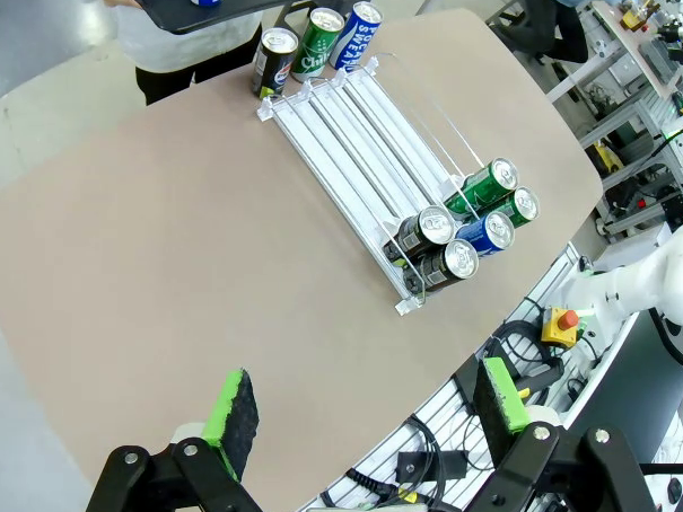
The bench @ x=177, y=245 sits 50.9 centimetres from the camera.
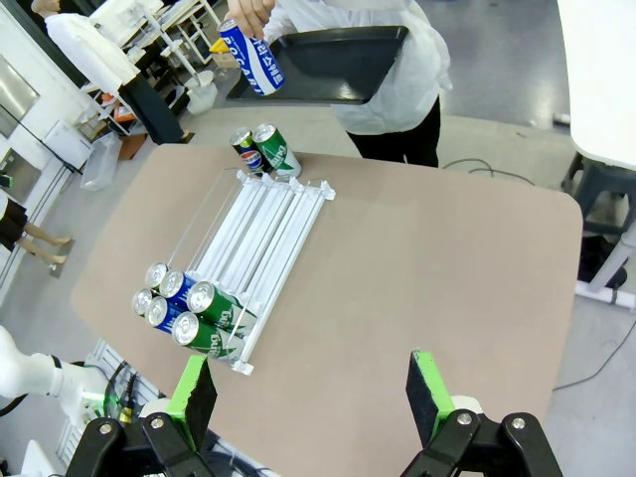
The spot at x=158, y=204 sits 92.7 centimetres from the camera.
